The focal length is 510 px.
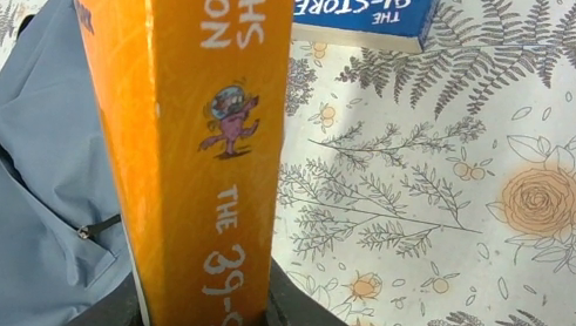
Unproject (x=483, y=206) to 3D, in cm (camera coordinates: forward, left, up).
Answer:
(34.0, -12.1, -2.8)

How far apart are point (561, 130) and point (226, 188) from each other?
317mm

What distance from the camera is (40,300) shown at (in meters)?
0.401

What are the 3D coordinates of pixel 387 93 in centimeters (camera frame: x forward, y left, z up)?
(38.9, -7.0, 5.0)

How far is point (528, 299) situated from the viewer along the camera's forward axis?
1.033 feet

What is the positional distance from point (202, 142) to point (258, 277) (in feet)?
0.095

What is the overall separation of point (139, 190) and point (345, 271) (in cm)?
30.8

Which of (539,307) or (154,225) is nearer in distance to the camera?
(154,225)

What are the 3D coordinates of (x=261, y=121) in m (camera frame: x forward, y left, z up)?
(0.068, 0.004, 0.005)

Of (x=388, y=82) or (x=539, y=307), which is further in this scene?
(x=388, y=82)

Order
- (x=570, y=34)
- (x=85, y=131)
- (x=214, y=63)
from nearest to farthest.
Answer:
(x=214, y=63)
(x=570, y=34)
(x=85, y=131)

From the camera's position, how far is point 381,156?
14.79 inches

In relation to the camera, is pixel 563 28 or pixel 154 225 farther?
pixel 563 28

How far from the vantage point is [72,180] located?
15.60 inches

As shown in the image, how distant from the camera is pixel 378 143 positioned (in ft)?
1.246

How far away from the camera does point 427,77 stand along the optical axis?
380mm

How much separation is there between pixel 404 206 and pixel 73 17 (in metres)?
0.349

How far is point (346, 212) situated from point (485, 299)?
0.341ft

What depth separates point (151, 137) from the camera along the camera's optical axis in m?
0.063

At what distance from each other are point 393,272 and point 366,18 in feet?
0.595

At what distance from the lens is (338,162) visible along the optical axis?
1.271 feet

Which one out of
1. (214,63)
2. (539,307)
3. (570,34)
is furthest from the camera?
(570,34)

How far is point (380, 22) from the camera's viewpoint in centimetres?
37.9
